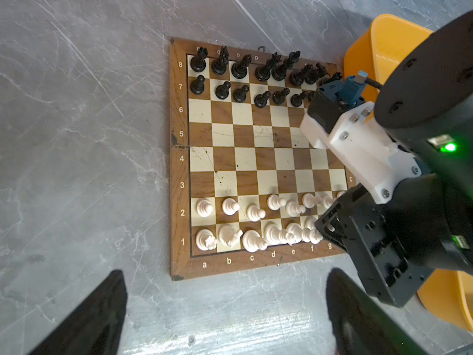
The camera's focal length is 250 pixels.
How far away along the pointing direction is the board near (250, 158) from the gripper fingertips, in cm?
18.5

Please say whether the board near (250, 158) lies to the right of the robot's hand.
yes

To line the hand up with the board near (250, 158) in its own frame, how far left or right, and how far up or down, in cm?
2.9 right, then 5.6 down

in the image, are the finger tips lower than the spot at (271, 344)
no

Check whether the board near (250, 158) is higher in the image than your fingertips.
yes

